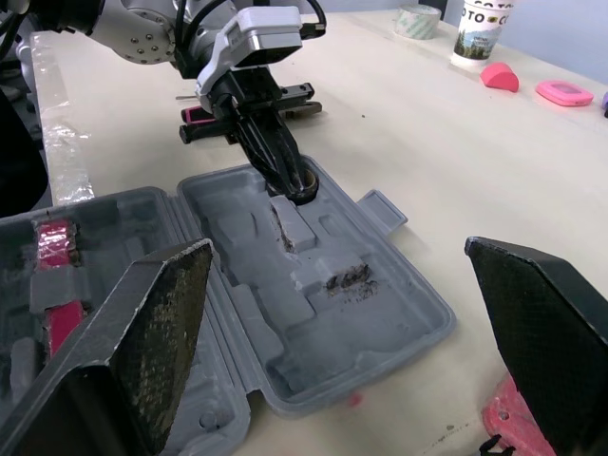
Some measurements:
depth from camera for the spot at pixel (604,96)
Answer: From where the picture was taken, the spot at pixel (604,96) is about 52.0 cm away.
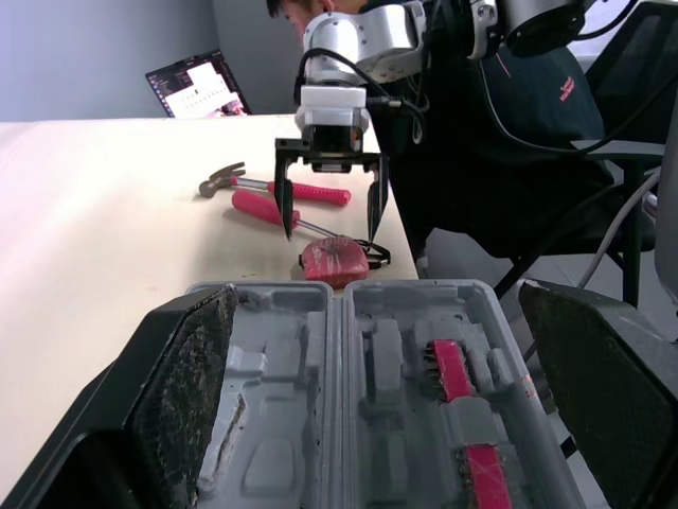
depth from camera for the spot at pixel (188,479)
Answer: From where the picture was taken, the spot at pixel (188,479) is about 6.9 cm away.
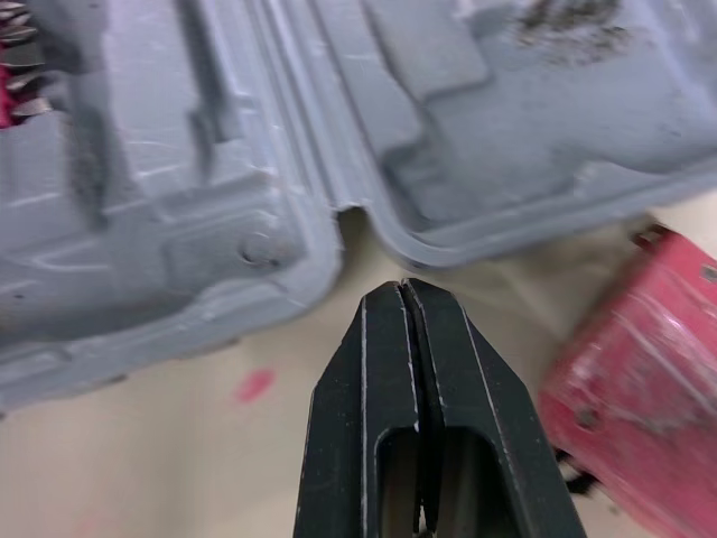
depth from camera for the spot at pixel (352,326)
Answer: From where the picture was taken, the spot at pixel (352,326) is about 8.1 cm away.
